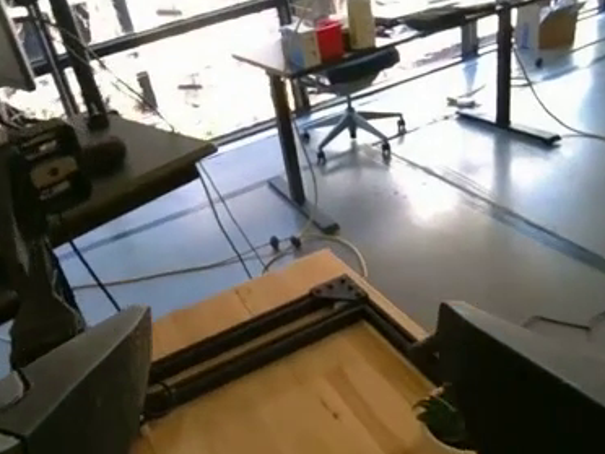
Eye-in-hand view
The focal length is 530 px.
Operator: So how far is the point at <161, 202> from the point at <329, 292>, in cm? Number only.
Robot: 264.2
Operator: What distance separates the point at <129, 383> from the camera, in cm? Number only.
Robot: 8.7
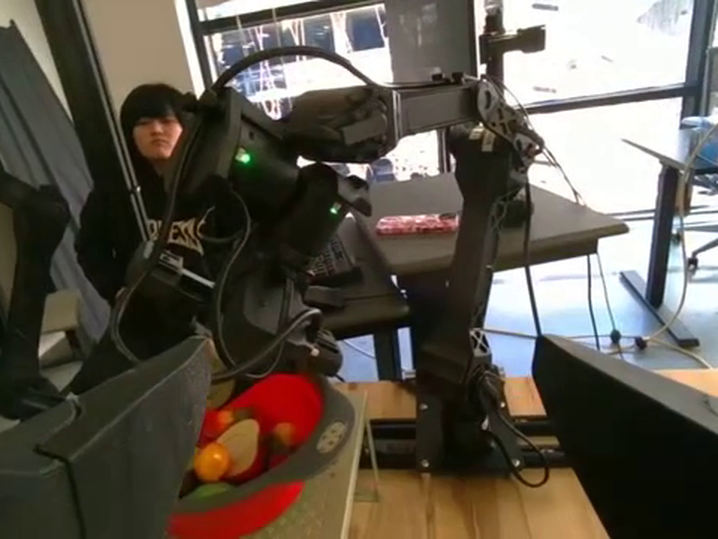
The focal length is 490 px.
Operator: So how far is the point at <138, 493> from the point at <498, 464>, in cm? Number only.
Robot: 59.5
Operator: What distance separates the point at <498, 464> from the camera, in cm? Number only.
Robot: 59.3
